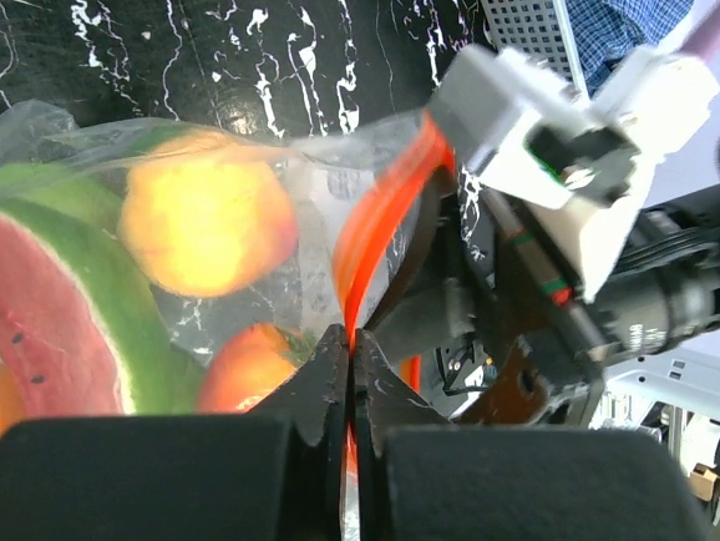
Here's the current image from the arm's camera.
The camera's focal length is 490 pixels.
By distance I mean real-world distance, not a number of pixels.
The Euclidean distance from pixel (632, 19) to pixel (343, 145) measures 27.2 cm.
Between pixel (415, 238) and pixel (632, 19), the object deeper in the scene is pixel (632, 19).
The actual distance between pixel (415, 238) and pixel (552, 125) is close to 9.5 cm.
